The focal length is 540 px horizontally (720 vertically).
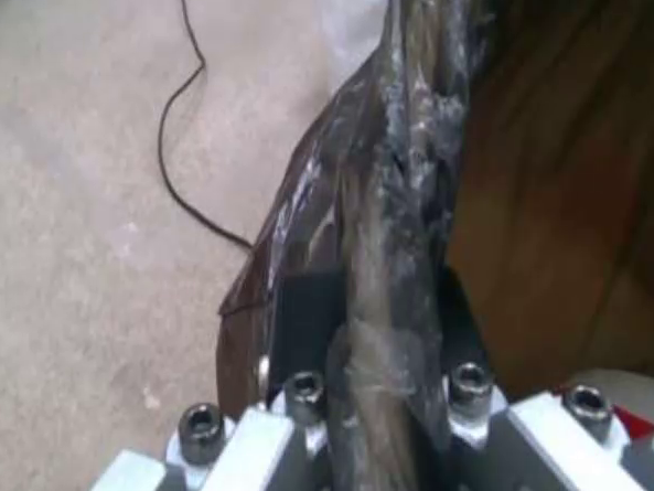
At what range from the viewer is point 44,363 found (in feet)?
2.274

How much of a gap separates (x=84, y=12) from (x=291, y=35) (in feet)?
1.882

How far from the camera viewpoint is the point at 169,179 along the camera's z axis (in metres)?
0.907

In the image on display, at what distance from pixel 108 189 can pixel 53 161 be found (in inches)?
5.86

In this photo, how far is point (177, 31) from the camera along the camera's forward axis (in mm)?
1234

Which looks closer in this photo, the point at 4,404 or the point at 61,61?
the point at 4,404

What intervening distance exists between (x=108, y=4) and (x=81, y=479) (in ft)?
3.444

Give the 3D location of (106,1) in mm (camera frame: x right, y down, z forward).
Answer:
(-567, -471, 1372)

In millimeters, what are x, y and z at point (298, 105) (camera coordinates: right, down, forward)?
(-53, -195, 1004)

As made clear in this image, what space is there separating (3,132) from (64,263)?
1.252 feet

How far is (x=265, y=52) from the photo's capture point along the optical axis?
3.743 ft

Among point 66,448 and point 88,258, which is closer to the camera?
point 66,448

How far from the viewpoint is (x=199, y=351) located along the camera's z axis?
2.253 ft

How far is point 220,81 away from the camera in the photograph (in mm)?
1087

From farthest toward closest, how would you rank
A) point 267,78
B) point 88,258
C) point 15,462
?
point 267,78 → point 88,258 → point 15,462

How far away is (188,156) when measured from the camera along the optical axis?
94.3 centimetres

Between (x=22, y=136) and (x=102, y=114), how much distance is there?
0.503 feet

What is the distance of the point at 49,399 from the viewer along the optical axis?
65.9cm

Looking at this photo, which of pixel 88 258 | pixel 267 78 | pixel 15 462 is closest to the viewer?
pixel 15 462

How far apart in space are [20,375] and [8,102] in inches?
24.15

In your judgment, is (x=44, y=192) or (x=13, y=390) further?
(x=44, y=192)

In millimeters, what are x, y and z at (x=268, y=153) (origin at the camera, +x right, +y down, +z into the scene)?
(-99, -117, 922)

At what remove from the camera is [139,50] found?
1.197 m
